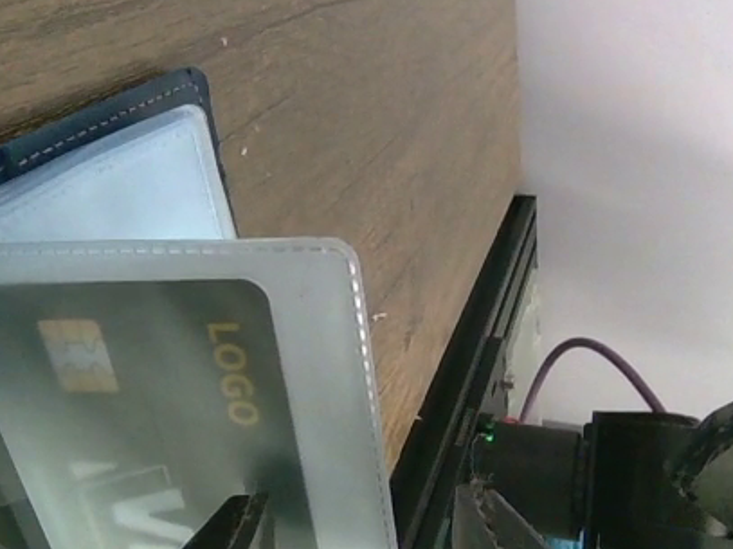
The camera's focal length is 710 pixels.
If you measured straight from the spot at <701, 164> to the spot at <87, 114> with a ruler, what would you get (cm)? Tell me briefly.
approx 58cm
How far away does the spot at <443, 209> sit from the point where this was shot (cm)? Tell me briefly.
The camera is 37cm from the spot at <443, 209>.
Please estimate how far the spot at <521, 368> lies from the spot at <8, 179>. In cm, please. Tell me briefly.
It comes to 56cm.
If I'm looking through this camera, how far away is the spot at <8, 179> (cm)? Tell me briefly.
Around 11cm.
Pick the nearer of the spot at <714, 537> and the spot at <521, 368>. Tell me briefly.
The spot at <714, 537> is nearer.
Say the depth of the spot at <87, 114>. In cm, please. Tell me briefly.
About 13cm.
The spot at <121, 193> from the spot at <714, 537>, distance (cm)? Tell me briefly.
Around 33cm, point to point.
